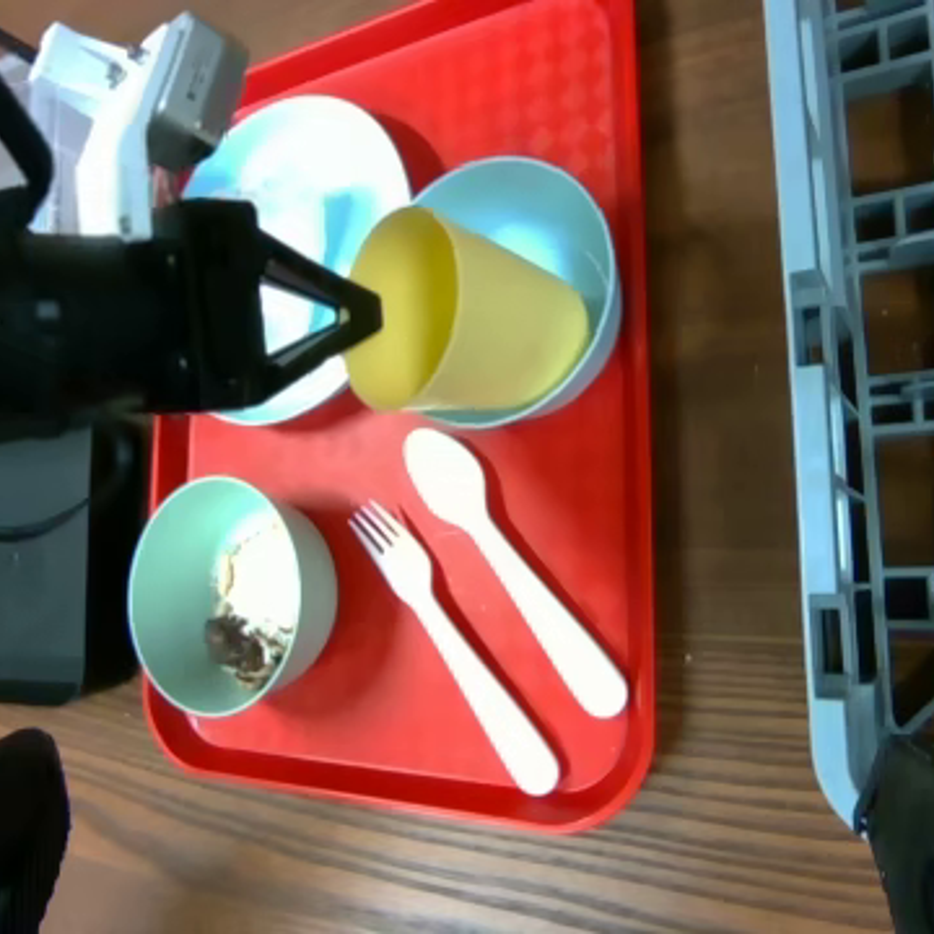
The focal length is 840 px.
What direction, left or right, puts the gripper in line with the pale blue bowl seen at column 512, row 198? right
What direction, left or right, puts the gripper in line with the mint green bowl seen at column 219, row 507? left
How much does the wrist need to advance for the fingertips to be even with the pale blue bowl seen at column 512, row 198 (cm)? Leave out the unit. 32.4
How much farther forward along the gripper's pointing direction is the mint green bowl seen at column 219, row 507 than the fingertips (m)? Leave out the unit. 0.322
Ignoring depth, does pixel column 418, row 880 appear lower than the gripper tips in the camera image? yes
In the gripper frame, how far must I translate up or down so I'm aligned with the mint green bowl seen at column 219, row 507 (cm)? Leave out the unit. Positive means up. -13.4
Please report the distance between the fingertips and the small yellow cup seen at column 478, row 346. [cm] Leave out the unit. 22.7
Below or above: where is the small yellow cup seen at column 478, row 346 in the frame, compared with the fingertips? above
